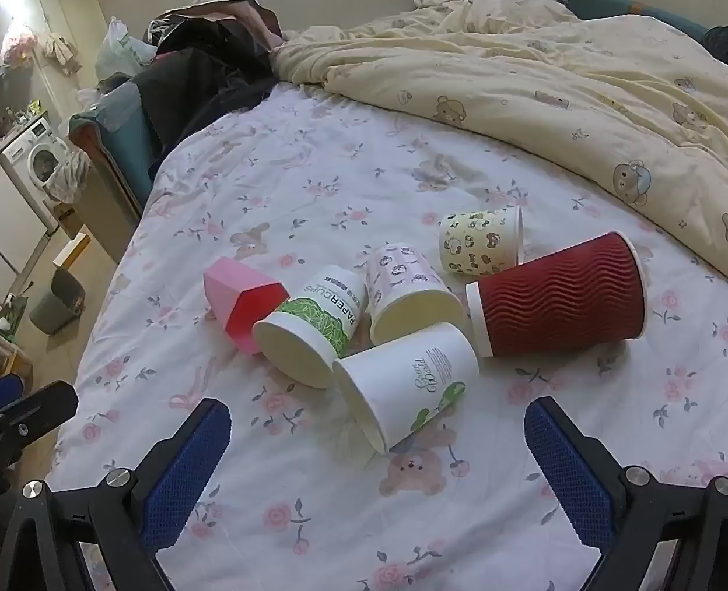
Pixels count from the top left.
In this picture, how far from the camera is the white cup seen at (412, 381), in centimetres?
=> about 20.7 cm
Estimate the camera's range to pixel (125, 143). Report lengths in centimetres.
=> about 49.8 cm
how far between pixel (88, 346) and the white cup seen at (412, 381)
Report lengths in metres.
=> about 0.375 m
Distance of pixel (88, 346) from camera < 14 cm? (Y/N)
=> N
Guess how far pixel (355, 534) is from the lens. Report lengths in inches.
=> about 7.7 in
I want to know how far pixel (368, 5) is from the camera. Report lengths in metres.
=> about 1.139 m
